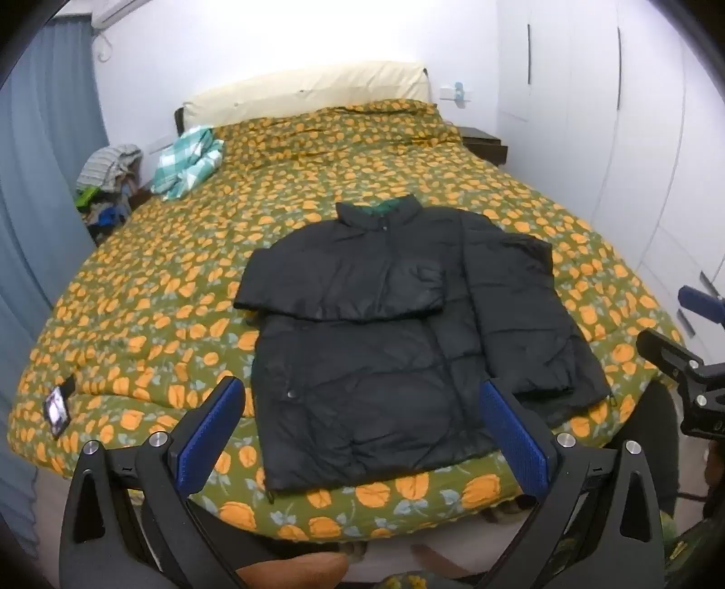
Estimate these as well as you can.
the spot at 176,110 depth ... 125.2 centimetres.
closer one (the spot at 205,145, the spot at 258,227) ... The spot at 258,227.
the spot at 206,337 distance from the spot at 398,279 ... 35.2 centimetres.
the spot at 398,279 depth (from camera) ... 44.6 centimetres.
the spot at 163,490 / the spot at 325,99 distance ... 180.9 centimetres.
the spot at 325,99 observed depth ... 134.6 centimetres.
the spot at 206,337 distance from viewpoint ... 45.0 centimetres.
